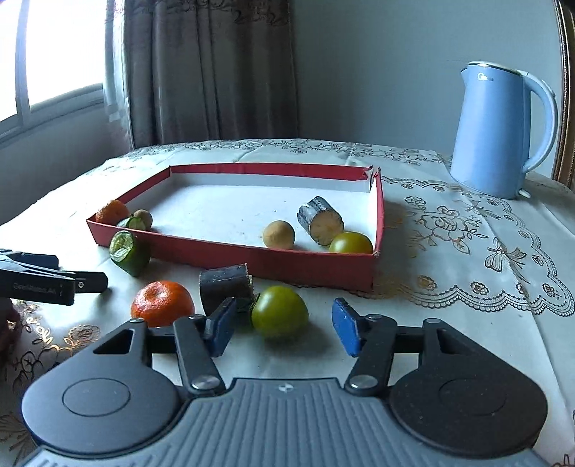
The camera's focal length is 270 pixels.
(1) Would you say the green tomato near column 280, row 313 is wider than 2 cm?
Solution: yes
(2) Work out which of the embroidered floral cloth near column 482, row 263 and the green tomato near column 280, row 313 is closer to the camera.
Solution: the green tomato
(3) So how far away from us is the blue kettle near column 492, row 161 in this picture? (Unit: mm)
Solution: ~333 mm
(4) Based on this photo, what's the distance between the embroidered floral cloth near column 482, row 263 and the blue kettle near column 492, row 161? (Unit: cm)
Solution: ~24.5 cm
